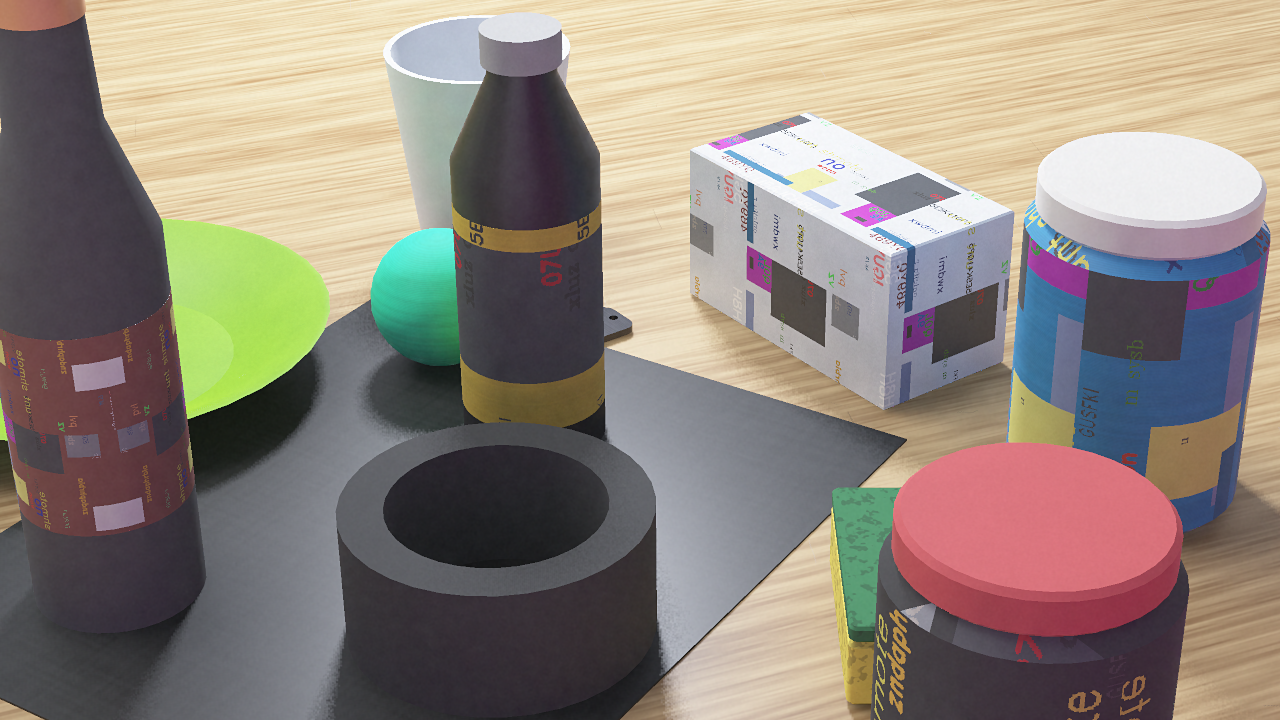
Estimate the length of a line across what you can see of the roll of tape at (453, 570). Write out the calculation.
Real span ≈ 10.4 cm
Opposite edges: (341, 572), (656, 567)
Apparent span = √((656 − 341)² + (572 − 567)²) = 315 px
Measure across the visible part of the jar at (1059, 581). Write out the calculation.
Real span ≈ 8.8 cm
Opposite edges: (877, 581), (1187, 581)
Apparent span = 1187 − 877 = 310 px
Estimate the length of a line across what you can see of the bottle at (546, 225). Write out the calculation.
Real span ≈ 5.5 cm
Opposite edges: (453, 228), (601, 224)
Apparent span = √((601 − 453)² + (228 − 224)²) = 148 px
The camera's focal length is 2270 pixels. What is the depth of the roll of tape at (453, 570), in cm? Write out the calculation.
Depth = focal length × real span ÷ apparent span = 2270 × 10.4 ÷ 315 = 74.9 cm
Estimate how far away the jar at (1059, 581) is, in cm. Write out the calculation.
Depth = focal length × real span ÷ apparent span = 2270 × 8.8 ÷ 310 = 64.4 cm
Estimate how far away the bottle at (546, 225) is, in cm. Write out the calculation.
Depth = focal length × real span ÷ apparent span = 2270 × 5.5 ÷ 148 = 84.4 cm
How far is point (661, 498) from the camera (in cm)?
85.3
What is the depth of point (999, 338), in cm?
93.5
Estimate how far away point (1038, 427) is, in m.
0.819
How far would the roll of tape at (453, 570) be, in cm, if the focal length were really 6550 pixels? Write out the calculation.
Depth = focal length × real span ÷ apparent span = 6550 × 10.4 ÷ 315 = 216.3 cm
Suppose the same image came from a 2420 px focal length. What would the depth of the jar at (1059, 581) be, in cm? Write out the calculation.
Depth = focal length × real span ÷ apparent span = 2420 × 8.8 ÷ 310 = 68.7 cm
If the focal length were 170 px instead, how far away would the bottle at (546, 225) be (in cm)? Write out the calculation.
Depth = focal length × real span ÷ apparent span = 170 × 5.5 ÷ 148 = 6.3 cm
